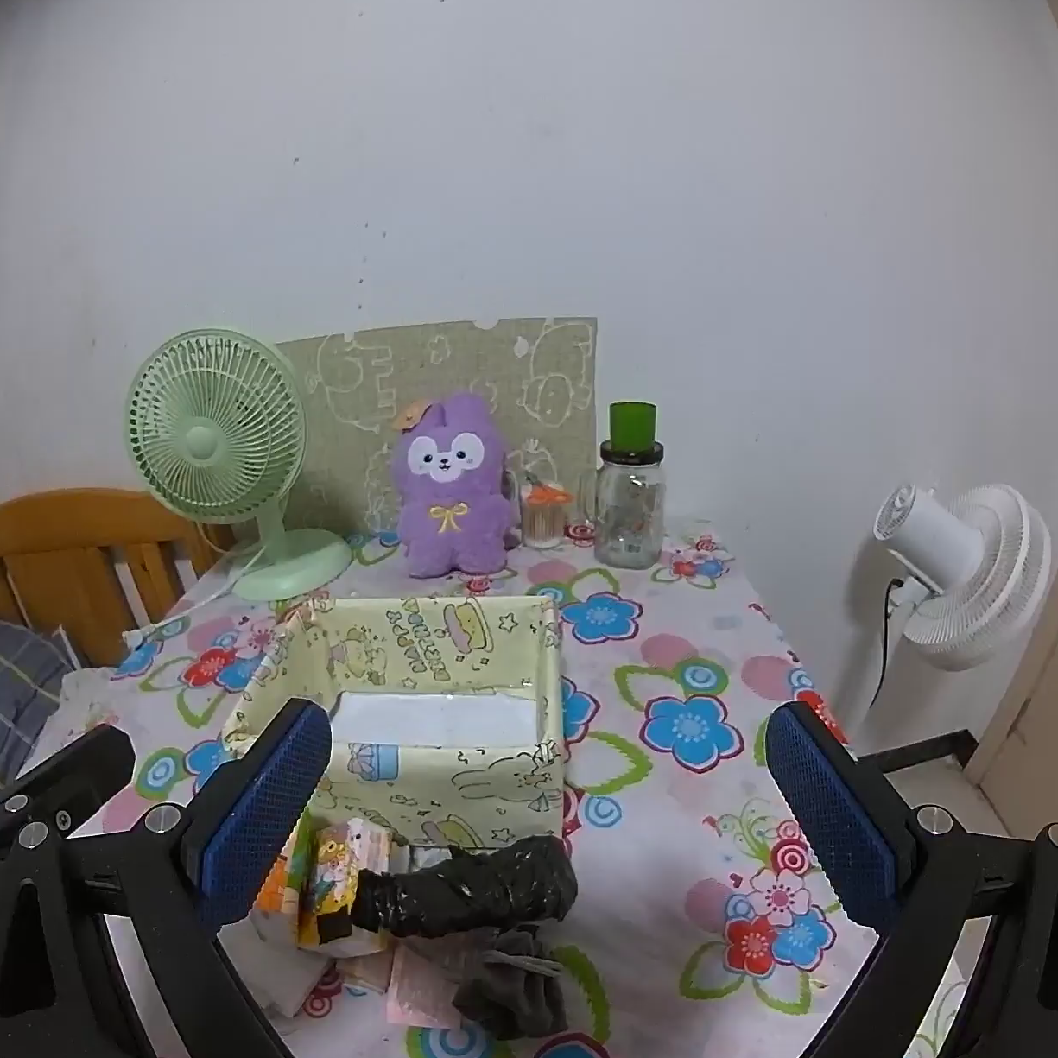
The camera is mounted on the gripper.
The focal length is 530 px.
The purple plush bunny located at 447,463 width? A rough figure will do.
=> To fit around the purple plush bunny located at 447,463, the fingers should spread 12 cm.
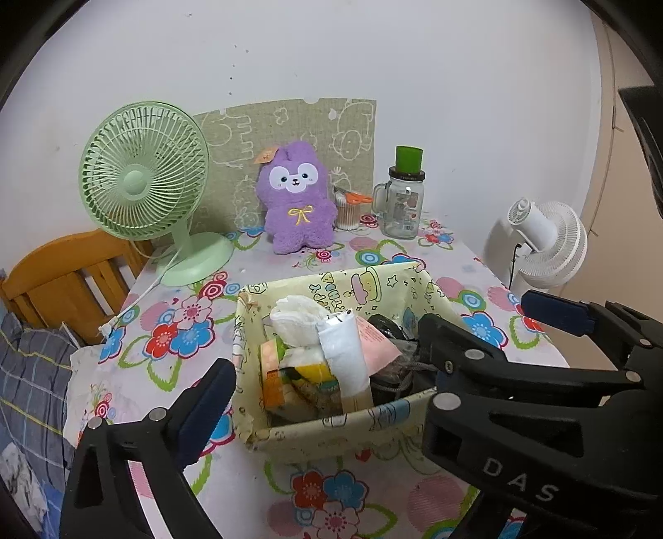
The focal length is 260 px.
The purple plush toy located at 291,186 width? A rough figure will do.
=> To fit around the purple plush toy located at 291,186, the fingers should spread 12 cm.
